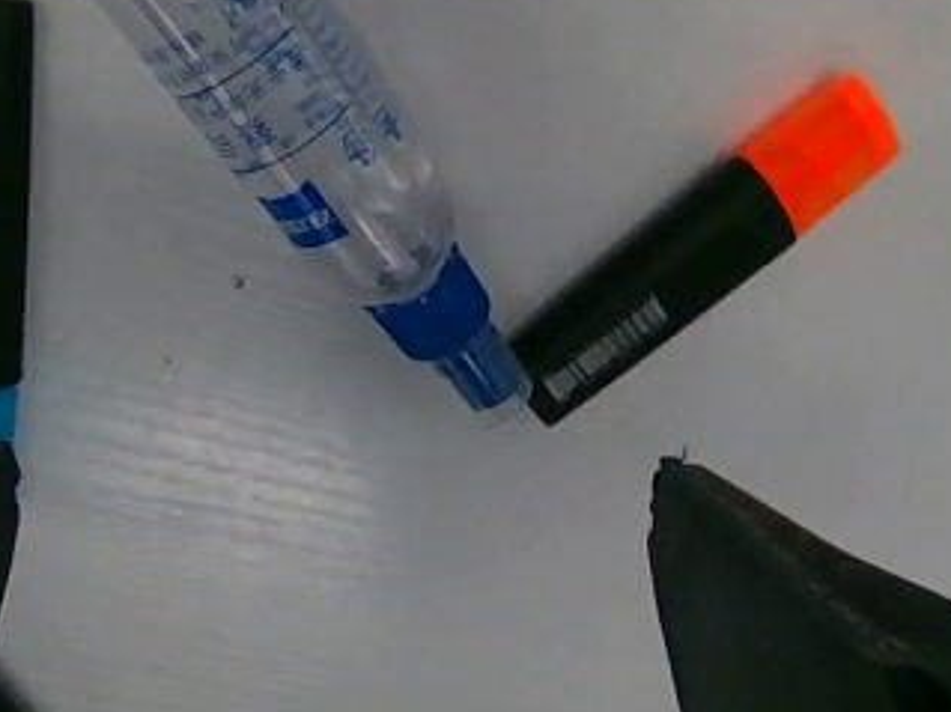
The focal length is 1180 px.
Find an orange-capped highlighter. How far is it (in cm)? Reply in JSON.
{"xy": [833, 141], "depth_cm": 26.3}
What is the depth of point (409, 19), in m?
0.23
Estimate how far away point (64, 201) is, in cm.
22.8
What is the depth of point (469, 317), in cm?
24.0
